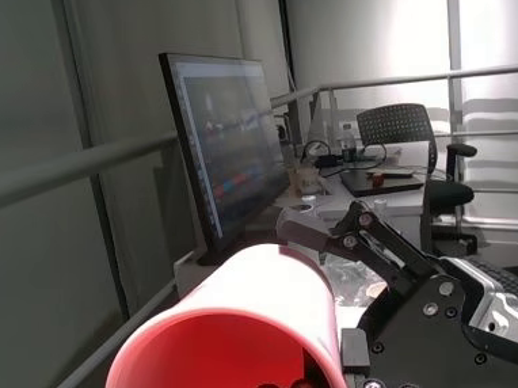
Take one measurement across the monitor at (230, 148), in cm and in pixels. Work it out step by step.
True size ≈ 35.2 cm
Endpoints: (209, 58), (248, 220)
Size in the image = √((248 − 209)² + (220 − 58)²) = 167 px
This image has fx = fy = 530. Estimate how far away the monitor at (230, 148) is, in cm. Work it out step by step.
Depth = focal length × true size ÷ size in the image = 530 × 35.2 ÷ 167 = 111.7 cm
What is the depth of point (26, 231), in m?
1.022
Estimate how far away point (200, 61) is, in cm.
100.9
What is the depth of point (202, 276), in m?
1.181
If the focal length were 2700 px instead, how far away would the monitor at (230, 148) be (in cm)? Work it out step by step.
Depth = focal length × true size ÷ size in the image = 2700 × 35.2 ÷ 167 = 569.1 cm
